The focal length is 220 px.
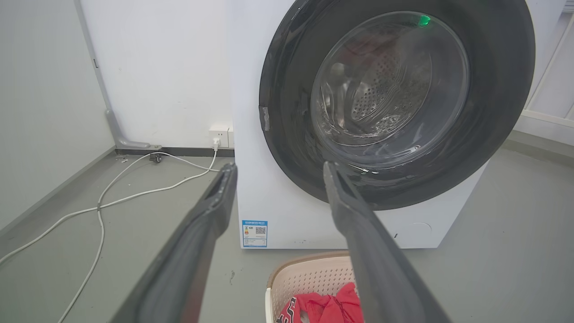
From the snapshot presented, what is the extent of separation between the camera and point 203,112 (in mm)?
1102

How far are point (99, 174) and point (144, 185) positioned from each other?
0.925 ft

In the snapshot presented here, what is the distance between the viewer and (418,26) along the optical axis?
377 millimetres

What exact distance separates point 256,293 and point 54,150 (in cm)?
92.3

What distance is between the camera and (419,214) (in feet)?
1.999

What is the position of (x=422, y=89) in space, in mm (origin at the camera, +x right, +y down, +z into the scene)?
(282, -132, 453)

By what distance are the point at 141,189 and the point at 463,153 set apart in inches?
44.67

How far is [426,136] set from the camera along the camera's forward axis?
47.6 centimetres

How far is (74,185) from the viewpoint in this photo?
950 mm

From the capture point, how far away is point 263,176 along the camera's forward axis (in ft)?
1.705

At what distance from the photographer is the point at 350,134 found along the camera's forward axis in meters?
0.500

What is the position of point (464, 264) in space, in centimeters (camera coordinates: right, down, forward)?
(55.6, 34.9, 66.3)

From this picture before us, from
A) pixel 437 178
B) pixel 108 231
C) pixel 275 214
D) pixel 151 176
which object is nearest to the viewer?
pixel 437 178

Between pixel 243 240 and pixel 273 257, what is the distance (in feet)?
0.364

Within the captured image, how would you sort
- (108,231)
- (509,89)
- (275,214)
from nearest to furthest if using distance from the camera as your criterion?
(509,89)
(275,214)
(108,231)

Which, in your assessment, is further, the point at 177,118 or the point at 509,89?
the point at 177,118

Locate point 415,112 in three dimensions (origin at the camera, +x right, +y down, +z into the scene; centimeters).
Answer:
(28.0, -9.0, 47.8)

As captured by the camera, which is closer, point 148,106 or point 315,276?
point 315,276

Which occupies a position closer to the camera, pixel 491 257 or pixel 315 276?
pixel 315 276

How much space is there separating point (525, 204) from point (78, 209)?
1855 mm

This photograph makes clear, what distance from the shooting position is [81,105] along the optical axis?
90.3 cm

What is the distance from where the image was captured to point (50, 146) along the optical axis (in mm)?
786

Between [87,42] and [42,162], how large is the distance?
521 millimetres
